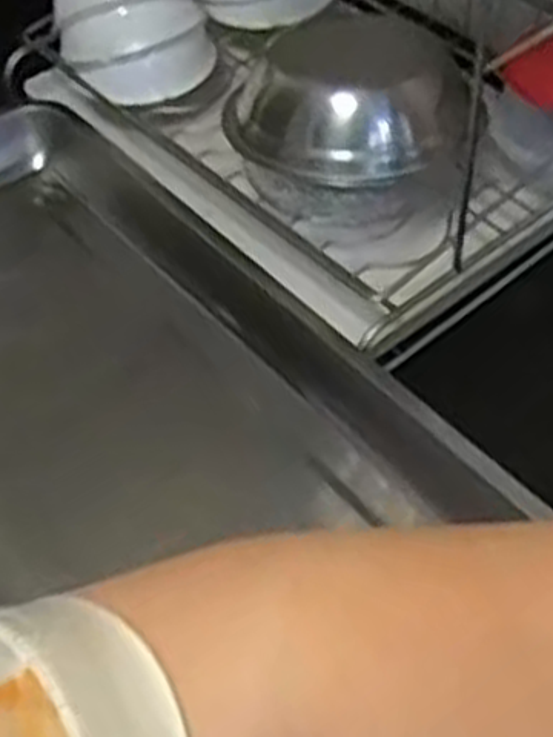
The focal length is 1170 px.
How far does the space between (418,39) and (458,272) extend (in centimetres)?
15.7

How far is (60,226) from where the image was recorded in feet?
2.976

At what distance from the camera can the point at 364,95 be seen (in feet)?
2.526

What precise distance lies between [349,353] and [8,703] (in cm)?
52.1

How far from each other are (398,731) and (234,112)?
2.085ft

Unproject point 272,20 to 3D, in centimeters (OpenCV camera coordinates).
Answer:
(-0.3, -28.0, 93.4)

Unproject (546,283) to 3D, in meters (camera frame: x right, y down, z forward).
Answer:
(0.199, -0.063, 0.861)

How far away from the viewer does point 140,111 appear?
88.2 centimetres

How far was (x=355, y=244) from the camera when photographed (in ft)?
2.585

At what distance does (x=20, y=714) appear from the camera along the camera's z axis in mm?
216

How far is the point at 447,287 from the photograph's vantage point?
29.37 inches

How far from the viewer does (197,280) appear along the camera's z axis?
0.927 m

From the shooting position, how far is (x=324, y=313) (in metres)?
0.742

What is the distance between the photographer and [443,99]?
2.493ft

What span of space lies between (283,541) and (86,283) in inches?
26.38

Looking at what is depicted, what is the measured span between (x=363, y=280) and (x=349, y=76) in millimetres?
143

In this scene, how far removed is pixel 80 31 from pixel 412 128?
0.253m

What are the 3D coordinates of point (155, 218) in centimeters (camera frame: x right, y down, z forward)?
(-9.5, -11.8, 91.8)
